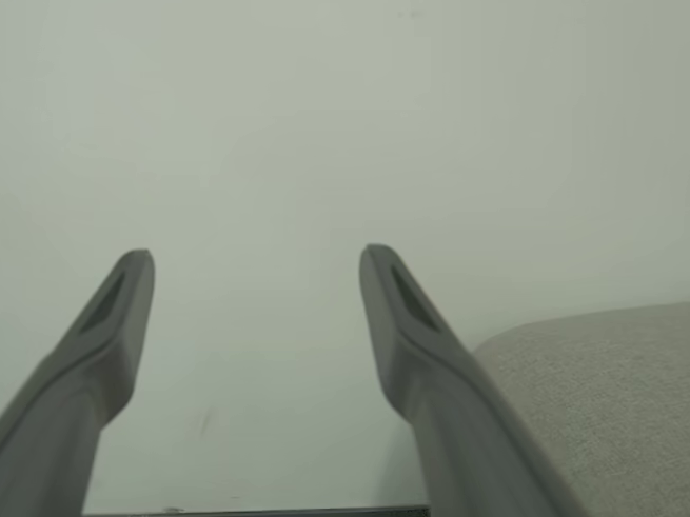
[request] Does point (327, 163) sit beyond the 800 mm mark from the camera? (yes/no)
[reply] No.
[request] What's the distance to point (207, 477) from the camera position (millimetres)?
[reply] 613 mm.
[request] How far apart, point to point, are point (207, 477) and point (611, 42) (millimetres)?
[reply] 587 mm.
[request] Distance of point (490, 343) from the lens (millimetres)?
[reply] 479 mm.
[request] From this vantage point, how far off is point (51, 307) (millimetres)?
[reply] 505 mm.
